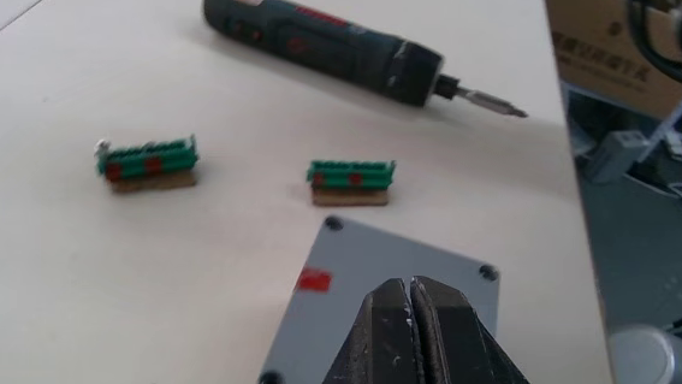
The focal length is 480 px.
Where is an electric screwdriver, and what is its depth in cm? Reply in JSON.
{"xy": [389, 64], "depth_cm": 30.9}
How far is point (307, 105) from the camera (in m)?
0.313
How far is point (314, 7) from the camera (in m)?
0.398
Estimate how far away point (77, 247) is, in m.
0.220
